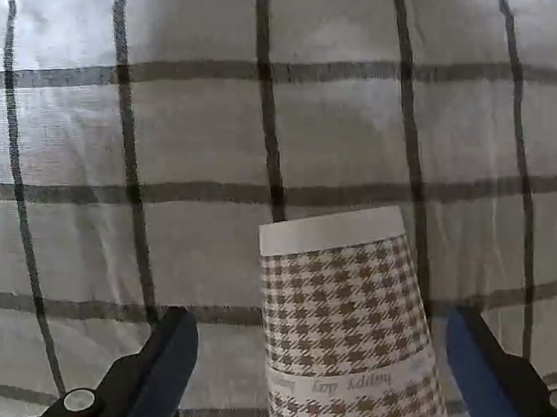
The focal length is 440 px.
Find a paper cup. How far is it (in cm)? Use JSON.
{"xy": [356, 408], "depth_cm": 12.4}
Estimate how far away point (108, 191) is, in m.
0.175
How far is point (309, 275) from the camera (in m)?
0.137
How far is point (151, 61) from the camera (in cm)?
17.2
